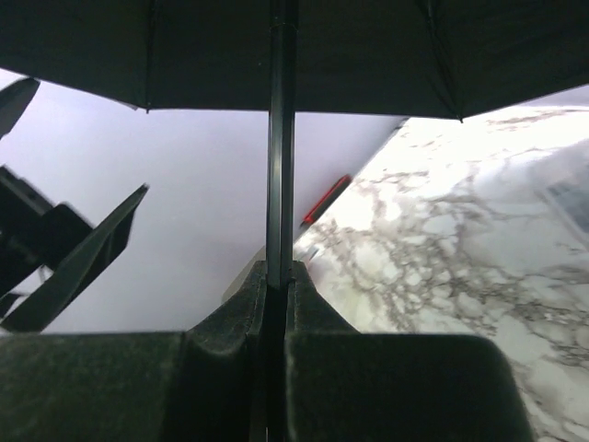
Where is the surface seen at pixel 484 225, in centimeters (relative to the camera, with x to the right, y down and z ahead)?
(26.3, 0.3, 50.3)

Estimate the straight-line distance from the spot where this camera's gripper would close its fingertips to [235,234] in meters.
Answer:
0.629

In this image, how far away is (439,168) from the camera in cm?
63.7

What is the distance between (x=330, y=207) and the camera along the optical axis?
2.531 feet

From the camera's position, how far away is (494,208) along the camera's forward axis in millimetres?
510

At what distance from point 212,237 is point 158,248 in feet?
0.346

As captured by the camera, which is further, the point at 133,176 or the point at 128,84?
the point at 133,176

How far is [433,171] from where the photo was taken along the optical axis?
64.0cm

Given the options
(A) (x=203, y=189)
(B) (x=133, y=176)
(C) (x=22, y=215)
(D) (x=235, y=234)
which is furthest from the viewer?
(D) (x=235, y=234)

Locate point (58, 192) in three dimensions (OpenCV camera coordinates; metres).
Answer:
(-0.403, -0.051, 0.604)

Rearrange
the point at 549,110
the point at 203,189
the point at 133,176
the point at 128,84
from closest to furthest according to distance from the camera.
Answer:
the point at 128,84 < the point at 549,110 < the point at 133,176 < the point at 203,189

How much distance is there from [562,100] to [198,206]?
650 mm

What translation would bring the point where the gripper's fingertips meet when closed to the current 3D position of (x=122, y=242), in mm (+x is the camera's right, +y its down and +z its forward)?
(-135, -4, 142)

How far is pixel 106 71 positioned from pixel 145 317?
613 millimetres

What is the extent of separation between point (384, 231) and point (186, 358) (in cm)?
60.4

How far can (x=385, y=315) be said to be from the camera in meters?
0.510

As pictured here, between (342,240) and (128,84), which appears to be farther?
(342,240)

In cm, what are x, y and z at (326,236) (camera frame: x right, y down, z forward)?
(5.8, 2.6, 71.6)

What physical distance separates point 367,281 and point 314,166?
32.6 cm

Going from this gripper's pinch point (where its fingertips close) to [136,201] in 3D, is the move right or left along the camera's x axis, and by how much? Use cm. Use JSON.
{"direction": "left", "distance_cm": 10.7}

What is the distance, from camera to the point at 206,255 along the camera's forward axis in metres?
0.751

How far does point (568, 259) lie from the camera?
15.89 inches

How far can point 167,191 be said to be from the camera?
0.681m

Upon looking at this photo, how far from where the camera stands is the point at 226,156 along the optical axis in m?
0.711

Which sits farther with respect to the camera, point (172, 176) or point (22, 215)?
point (172, 176)

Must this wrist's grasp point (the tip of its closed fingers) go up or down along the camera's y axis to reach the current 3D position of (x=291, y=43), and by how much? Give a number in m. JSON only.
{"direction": "up", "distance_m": 0.083}

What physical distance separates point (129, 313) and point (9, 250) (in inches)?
19.98
